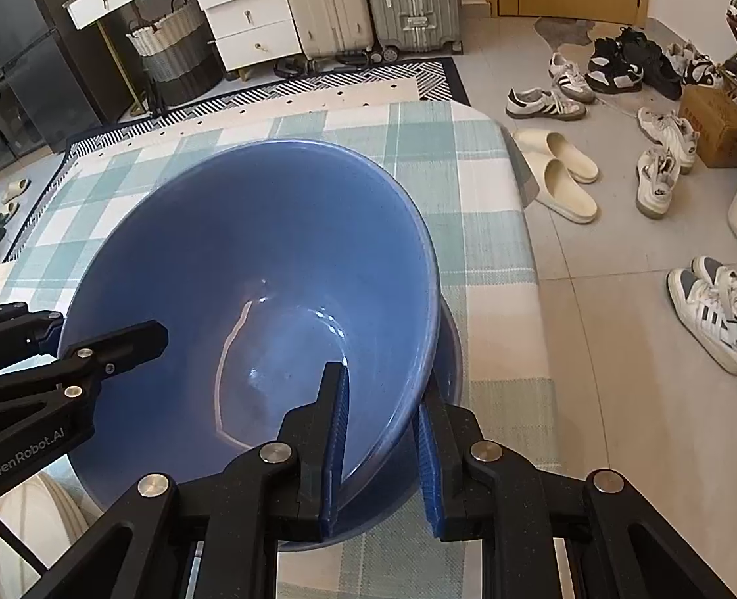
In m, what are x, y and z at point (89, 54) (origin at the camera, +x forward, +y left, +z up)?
(1.405, 1.457, 1.229)

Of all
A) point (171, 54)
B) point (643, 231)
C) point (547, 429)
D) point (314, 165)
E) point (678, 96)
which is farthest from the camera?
point (171, 54)

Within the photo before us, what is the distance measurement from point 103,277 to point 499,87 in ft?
4.950

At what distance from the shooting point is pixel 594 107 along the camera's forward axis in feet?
3.774

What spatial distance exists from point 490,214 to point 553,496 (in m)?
0.319

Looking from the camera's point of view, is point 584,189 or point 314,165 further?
point 584,189

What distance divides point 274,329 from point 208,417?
0.058 m

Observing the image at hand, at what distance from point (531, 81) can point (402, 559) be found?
1.604 metres

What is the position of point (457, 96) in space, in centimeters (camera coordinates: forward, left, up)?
(129.1, -31.9, 72.4)

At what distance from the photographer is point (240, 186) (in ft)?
0.594

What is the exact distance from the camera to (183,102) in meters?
1.669

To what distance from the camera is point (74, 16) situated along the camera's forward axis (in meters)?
1.153

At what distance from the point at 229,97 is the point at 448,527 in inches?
74.75

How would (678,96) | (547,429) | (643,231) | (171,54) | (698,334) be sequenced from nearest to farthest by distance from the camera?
(547,429) < (698,334) < (643,231) < (678,96) < (171,54)

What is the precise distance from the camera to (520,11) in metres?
1.676

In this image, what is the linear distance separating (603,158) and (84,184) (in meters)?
1.308

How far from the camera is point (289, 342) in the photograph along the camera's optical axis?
20.0 cm

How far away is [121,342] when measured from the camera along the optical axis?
0.488 feet

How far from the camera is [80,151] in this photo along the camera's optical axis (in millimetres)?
1691

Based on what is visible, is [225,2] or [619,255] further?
[225,2]

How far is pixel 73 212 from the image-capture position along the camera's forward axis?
0.507m

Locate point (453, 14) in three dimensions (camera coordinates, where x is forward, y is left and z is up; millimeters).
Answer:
(1337, -355, 1177)

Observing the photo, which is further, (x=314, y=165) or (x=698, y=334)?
(x=698, y=334)
